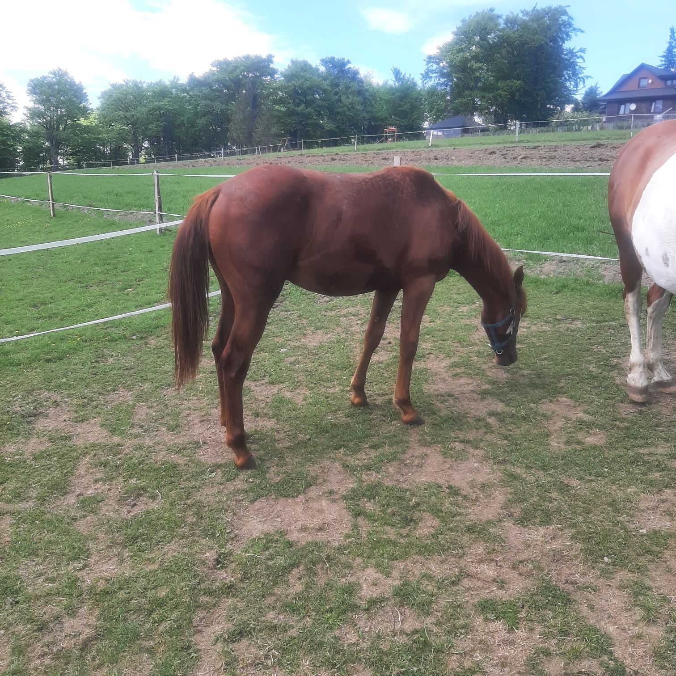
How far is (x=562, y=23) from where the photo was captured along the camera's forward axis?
50562 millimetres

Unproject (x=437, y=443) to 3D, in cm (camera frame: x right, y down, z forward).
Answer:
(67, 71, 316)

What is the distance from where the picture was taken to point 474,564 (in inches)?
84.0

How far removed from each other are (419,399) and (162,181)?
17.4 metres

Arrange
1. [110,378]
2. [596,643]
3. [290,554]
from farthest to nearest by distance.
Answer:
[110,378] → [290,554] → [596,643]

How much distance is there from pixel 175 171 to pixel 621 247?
23619 mm

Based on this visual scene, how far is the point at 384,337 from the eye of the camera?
16.5ft

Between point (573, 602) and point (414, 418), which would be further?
point (414, 418)

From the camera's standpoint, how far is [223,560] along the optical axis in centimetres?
220

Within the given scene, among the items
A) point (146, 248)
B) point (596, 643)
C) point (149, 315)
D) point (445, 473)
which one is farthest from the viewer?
point (146, 248)

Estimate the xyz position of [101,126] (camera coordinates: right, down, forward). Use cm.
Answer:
(-2763, -2470, 5500)

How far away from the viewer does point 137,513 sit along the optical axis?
8.31ft

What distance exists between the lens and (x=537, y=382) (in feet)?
13.0

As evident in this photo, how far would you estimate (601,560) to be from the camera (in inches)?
83.7

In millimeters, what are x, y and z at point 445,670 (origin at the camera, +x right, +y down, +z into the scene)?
(379, 1180, 1667)

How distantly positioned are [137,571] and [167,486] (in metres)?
0.65

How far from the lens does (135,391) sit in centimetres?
392

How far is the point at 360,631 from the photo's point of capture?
5.99ft

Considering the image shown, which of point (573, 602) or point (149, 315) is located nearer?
point (573, 602)

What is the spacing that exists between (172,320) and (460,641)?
2.22 metres

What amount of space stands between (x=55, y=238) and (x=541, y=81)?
179 ft

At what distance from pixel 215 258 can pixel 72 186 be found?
61.7ft

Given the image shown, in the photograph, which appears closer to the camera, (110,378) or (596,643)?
(596,643)
